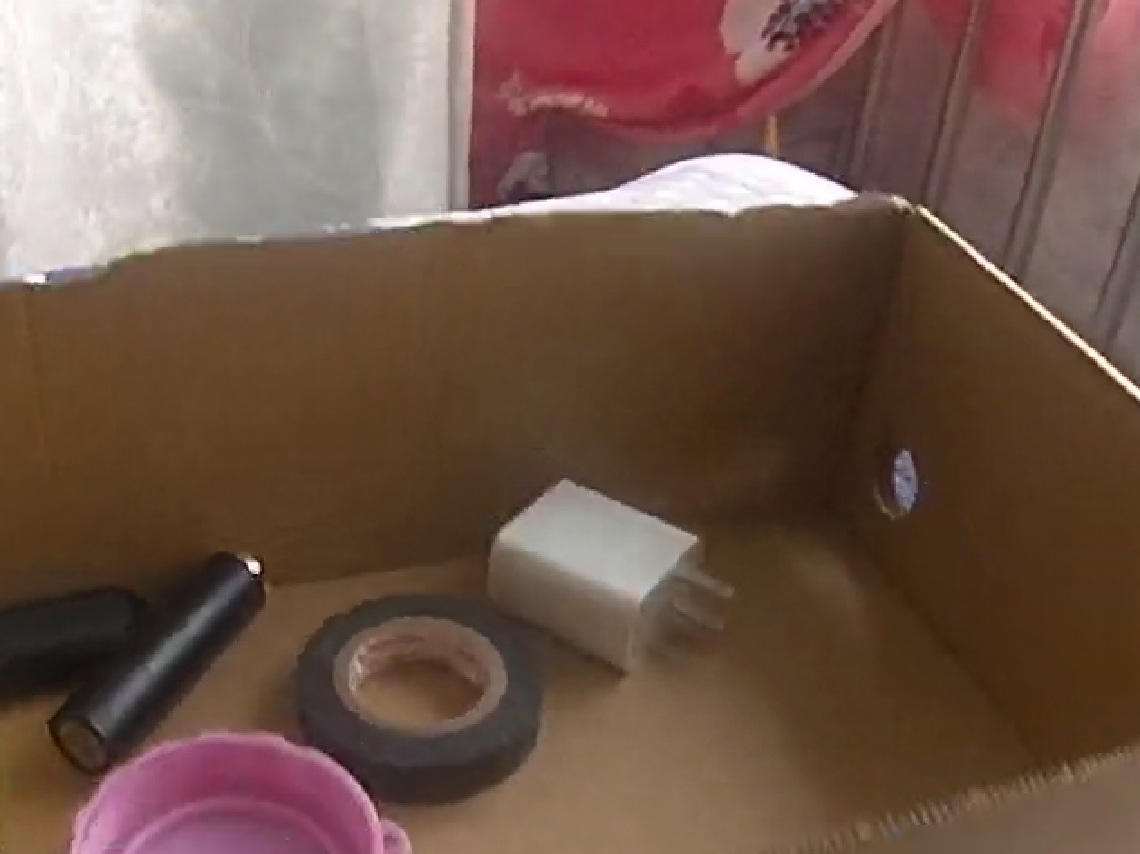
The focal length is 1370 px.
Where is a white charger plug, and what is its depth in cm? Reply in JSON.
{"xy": [589, 571], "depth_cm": 35.9}
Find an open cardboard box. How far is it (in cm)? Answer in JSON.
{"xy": [1005, 824], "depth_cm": 20.5}
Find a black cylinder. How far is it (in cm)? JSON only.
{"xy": [156, 661], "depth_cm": 32.4}
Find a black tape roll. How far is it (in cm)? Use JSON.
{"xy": [421, 701], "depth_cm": 34.7}
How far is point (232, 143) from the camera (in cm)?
105.1
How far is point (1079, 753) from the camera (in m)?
0.338
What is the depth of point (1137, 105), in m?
1.194
